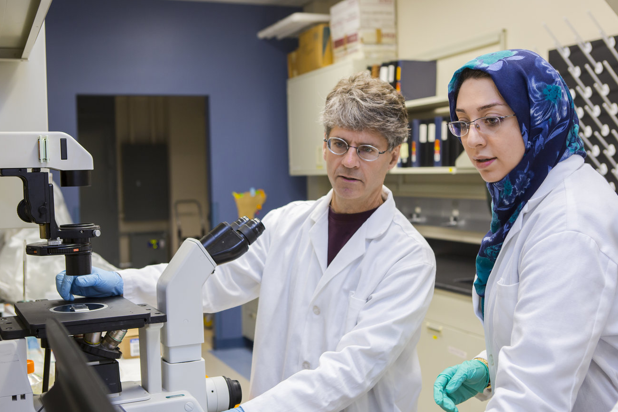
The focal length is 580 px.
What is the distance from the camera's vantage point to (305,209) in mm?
1586

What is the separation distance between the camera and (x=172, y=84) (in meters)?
4.50

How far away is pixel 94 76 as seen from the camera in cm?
429

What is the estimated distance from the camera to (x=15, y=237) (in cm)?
327

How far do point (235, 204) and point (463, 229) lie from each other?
201 cm

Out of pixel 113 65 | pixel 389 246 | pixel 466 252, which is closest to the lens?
pixel 389 246

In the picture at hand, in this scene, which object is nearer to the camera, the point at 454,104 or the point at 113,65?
the point at 454,104

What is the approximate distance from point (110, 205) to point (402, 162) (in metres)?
3.76

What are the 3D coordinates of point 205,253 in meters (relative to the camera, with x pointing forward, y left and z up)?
(1.08, 0.19, -0.09)

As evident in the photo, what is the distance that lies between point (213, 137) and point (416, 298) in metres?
3.60

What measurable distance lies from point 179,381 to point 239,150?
379cm

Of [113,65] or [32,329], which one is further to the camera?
[113,65]

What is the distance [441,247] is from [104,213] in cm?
386

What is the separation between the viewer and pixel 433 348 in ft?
9.51

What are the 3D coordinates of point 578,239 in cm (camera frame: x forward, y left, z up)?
(90, -41, -5)

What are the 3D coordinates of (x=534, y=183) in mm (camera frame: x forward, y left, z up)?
(1064, -409, 41)

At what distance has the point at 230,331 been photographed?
15.6 ft

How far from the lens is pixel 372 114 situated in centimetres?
137

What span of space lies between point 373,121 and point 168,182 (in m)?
5.89

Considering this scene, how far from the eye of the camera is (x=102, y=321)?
0.99 meters

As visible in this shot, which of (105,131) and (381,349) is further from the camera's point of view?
(105,131)

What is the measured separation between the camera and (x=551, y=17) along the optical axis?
9.42 feet

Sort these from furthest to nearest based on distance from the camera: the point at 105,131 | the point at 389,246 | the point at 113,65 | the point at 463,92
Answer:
the point at 105,131 > the point at 113,65 > the point at 389,246 > the point at 463,92
